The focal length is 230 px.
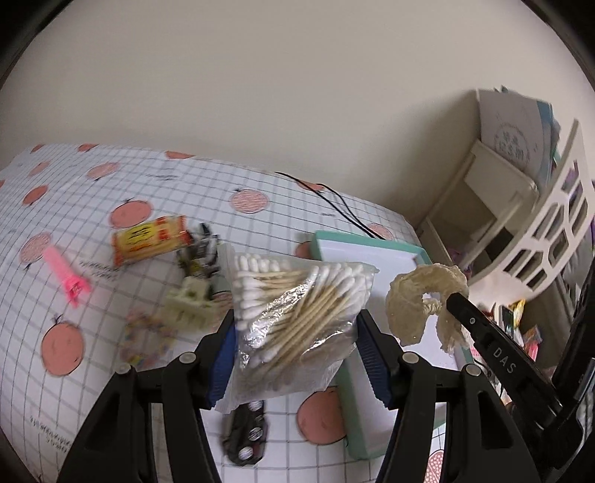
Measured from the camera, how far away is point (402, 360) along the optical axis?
0.232 ft

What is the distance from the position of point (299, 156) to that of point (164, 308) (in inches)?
15.70

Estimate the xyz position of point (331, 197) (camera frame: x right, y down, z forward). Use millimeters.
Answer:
(70, -117, 447)

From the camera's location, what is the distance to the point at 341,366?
201 mm

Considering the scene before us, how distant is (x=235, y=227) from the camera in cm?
30.9

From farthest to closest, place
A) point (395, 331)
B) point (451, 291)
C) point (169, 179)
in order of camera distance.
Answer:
point (169, 179) → point (395, 331) → point (451, 291)

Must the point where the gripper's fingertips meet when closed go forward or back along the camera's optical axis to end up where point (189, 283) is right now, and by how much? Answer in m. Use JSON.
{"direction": "forward", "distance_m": 0.055}

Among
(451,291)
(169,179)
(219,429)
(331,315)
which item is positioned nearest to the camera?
(331,315)

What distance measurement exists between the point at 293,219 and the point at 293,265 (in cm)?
25.9

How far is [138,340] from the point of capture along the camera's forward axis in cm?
16.8

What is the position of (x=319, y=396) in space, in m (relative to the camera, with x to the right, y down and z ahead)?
(0.022, 0.137, 0.192)

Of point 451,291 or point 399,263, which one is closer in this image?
point 451,291

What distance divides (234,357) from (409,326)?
0.626 ft

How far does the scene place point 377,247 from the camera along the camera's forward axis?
0.354 m

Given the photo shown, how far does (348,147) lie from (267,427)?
0.494m

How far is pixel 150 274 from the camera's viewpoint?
8.58 inches

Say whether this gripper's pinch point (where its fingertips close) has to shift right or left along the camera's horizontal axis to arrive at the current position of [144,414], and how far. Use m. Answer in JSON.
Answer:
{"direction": "left", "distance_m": 0.051}

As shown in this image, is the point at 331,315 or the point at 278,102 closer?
the point at 331,315

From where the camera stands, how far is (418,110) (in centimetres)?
36.3

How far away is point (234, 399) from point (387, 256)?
33.2 centimetres

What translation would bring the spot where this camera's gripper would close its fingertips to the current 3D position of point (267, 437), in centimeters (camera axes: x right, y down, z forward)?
(-2.5, 12.3, 2.1)

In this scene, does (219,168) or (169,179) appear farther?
(219,168)

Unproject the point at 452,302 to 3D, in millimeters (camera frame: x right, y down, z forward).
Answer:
(148, 44, 178)

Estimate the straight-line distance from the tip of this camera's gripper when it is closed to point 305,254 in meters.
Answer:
0.191

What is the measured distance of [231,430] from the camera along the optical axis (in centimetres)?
13.7

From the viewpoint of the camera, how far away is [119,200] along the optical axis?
26.7 cm

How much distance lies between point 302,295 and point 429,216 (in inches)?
22.99
